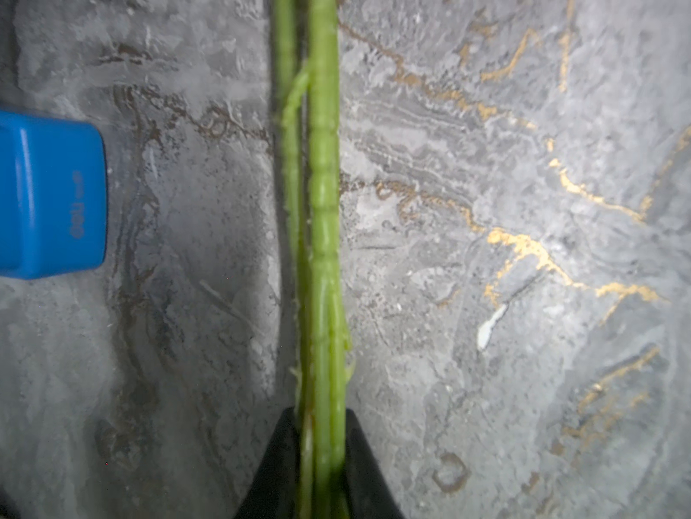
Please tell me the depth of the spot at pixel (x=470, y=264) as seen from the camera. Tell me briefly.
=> 9.0 centimeters.
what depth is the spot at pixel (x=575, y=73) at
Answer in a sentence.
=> I'd say 7.6 centimeters.
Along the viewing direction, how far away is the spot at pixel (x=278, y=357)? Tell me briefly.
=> Approximately 10.5 centimeters.
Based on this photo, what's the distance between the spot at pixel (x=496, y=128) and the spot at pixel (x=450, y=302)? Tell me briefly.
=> Approximately 4.8 centimeters.
